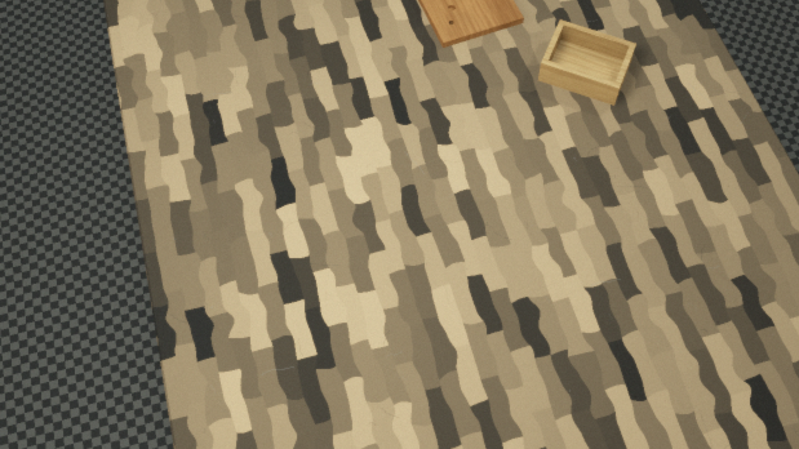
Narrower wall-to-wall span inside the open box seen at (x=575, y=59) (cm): 5.0
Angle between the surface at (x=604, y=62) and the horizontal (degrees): 1
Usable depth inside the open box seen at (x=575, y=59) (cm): 2.4
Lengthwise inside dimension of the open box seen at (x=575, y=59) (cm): 7.1
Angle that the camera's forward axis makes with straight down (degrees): 28
